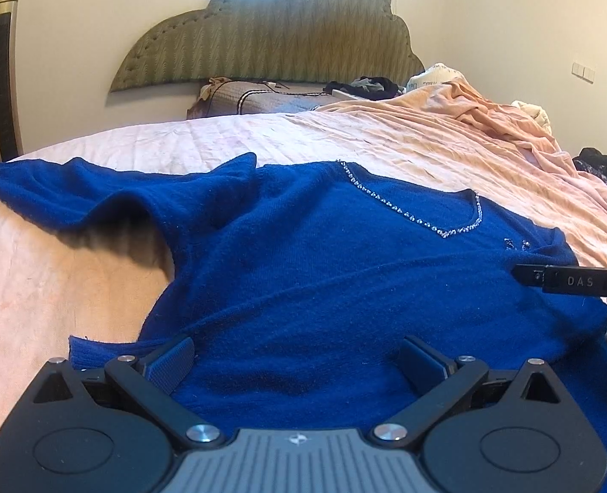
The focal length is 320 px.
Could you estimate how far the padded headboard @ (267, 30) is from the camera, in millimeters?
Somewhere near 1209 mm.
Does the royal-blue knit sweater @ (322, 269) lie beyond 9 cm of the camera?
Yes.
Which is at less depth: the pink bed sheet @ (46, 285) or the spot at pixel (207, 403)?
The spot at pixel (207, 403) is in front.
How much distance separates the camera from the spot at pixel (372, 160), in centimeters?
It's about 42 cm away.
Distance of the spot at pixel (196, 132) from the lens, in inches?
Estimated at 17 in.
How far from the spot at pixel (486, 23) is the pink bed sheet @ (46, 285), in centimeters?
268 cm
